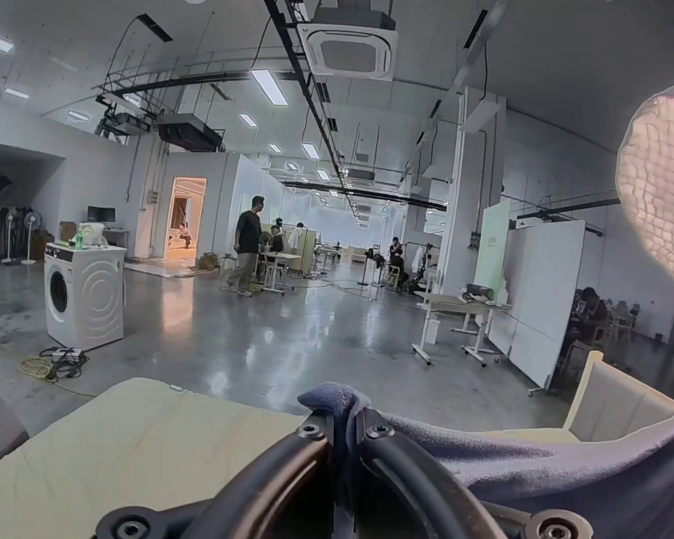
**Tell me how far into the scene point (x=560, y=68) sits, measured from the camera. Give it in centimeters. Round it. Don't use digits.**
three hundred forty-four centimetres

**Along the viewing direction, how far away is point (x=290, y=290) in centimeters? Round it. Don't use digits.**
five hundred eighty centimetres

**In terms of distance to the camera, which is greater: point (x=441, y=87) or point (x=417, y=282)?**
point (x=417, y=282)

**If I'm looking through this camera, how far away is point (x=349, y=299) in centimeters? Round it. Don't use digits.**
five hundred seventy-seven centimetres

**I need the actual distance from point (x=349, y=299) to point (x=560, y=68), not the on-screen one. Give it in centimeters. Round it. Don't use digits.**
six hundred twelve centimetres

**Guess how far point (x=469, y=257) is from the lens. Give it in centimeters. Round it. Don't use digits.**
five hundred fifty-eight centimetres

